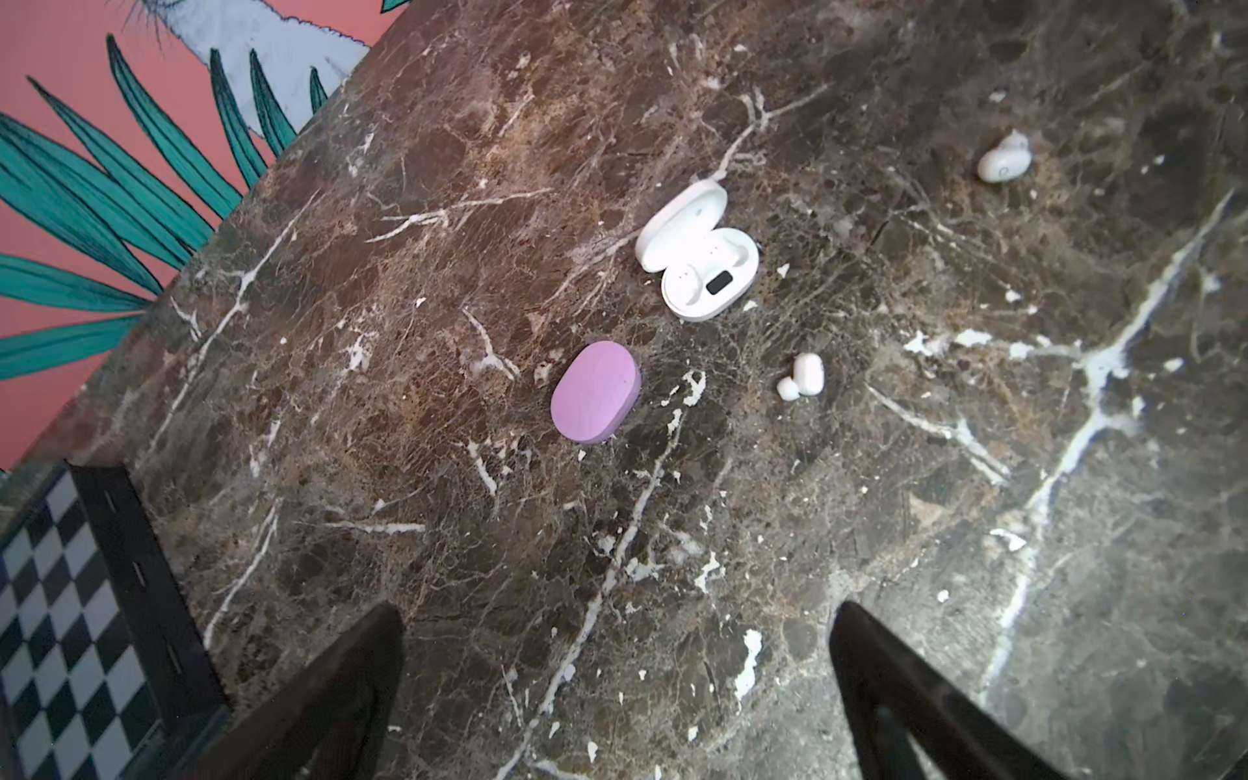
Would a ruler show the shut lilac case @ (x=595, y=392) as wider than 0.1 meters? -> No.
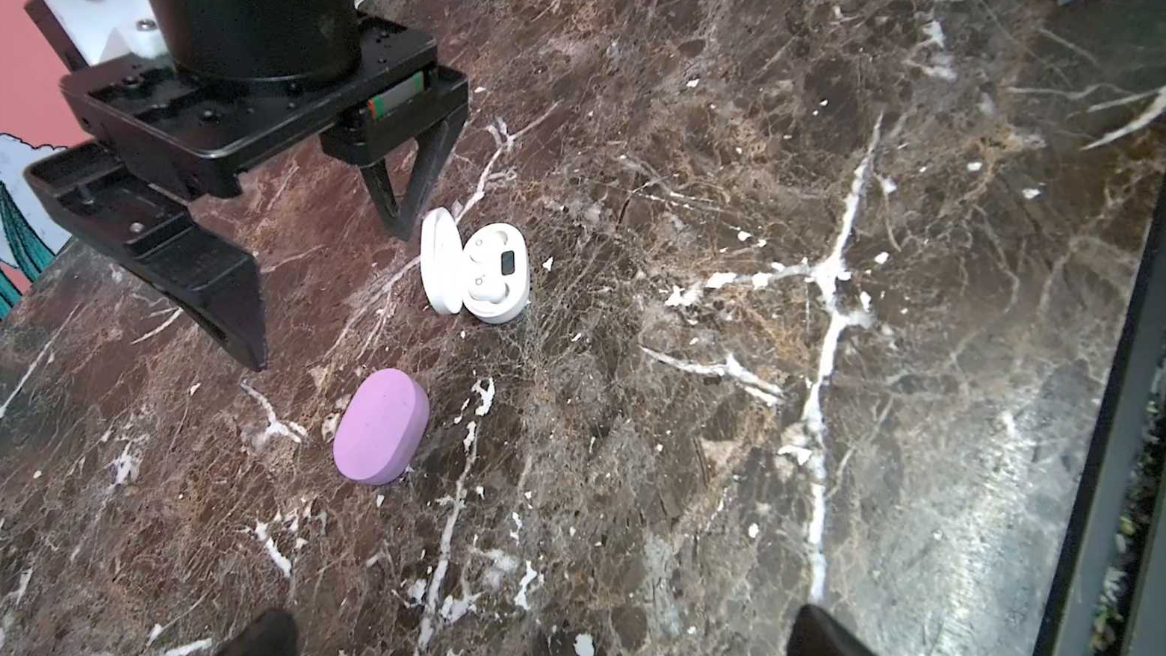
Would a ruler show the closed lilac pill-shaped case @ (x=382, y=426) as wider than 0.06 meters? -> No.
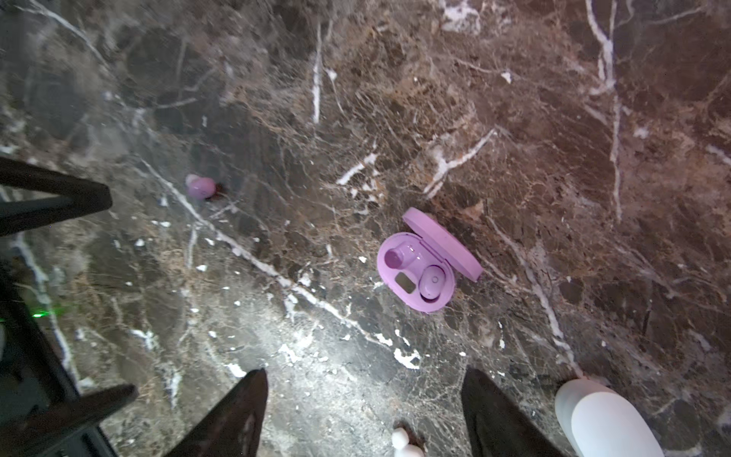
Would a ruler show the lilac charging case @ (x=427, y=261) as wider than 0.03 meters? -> Yes.
